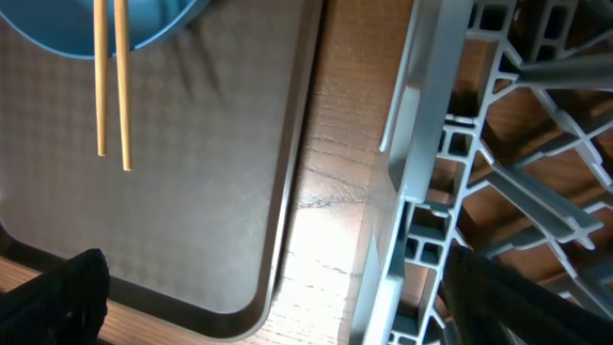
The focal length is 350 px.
Q1. If a crop mistakenly cut the part of the grey dishwasher rack at 485,175 out of the photo, which half was kept, left or right?
A1. left

Q2. If you push the grey dishwasher rack at 485,175 toward the centre of the photo, on which side of it are you, left or right?
A2. right

